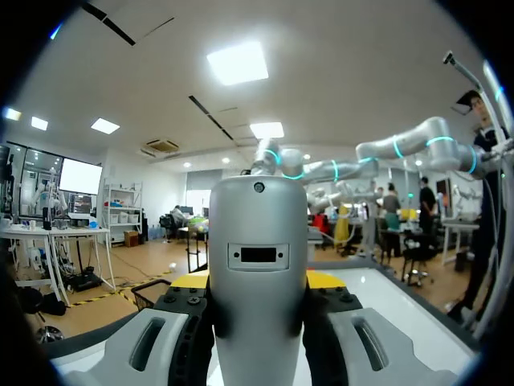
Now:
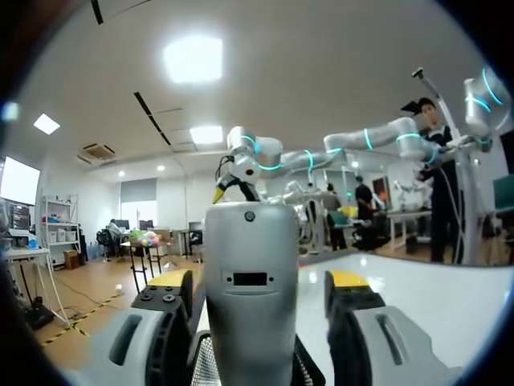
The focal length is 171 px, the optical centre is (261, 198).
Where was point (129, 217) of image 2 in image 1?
[194, 204]
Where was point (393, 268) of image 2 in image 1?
[380, 298]
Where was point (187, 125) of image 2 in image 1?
[246, 121]
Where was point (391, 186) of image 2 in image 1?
[452, 190]
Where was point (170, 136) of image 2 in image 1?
[231, 132]
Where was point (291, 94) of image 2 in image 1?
[344, 89]
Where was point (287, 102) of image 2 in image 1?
[342, 97]
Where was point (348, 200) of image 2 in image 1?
[410, 202]
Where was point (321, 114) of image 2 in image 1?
[378, 108]
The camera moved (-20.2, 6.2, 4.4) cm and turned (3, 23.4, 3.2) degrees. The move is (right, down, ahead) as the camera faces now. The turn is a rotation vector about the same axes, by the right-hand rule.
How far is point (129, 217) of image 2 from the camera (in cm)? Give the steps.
Same point in image 1: (194, 204)
Lens distortion: too large to triangulate
Estimated depth: about 411.1 cm
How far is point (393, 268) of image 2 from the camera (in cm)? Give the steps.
Same point in image 1: (380, 298)
Lens distortion: too large to triangulate
Estimated depth: about 35.4 cm
